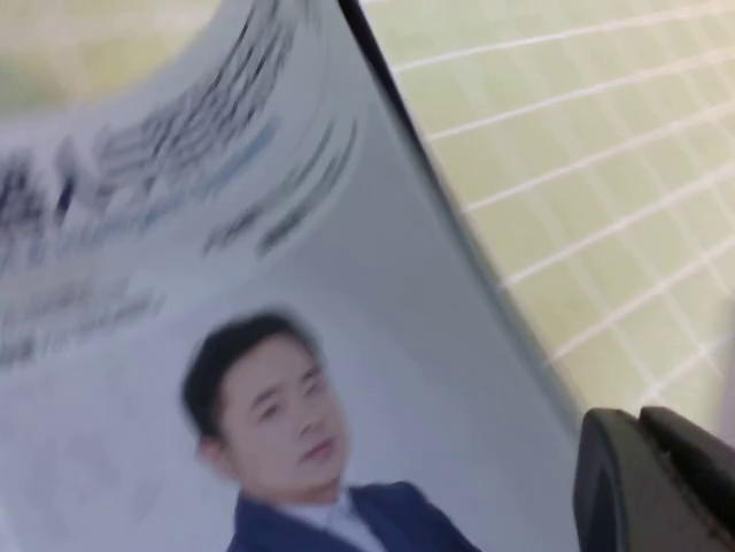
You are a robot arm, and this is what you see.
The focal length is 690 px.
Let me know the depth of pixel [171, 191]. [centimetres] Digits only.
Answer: 29.6
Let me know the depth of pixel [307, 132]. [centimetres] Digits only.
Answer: 34.6
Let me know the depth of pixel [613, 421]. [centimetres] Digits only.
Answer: 10.5
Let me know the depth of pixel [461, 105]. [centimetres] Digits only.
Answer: 41.5
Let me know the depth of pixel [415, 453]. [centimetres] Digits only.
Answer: 29.6
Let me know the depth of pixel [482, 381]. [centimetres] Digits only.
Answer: 33.1
